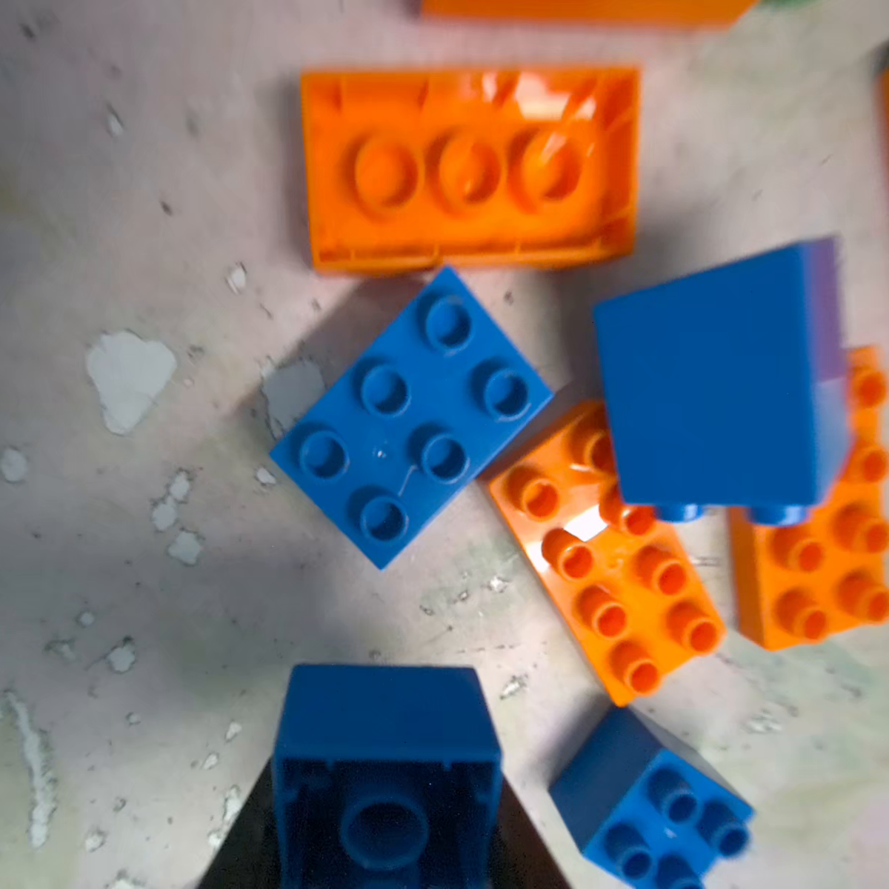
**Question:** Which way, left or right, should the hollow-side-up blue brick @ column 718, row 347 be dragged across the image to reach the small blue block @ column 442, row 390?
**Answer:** Left.

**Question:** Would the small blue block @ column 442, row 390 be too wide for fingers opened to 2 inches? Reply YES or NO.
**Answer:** NO.

